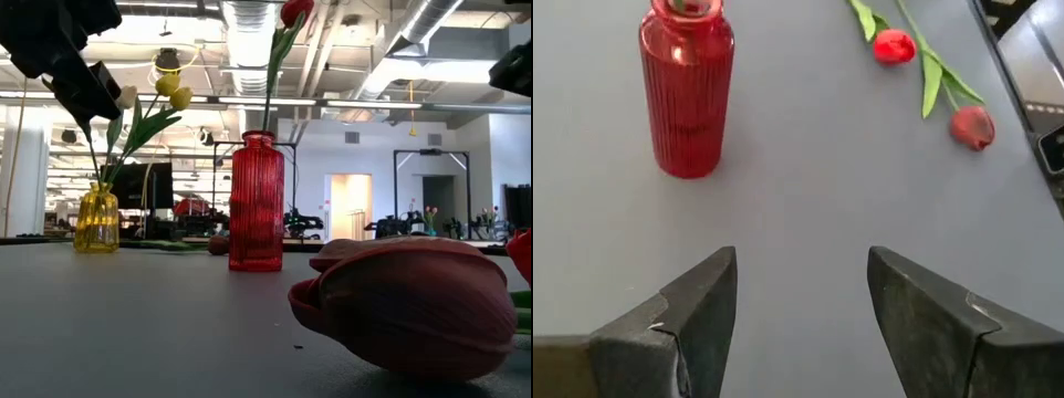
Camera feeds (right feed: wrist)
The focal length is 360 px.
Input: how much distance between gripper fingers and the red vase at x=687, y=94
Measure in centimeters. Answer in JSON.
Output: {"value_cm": 13.2}
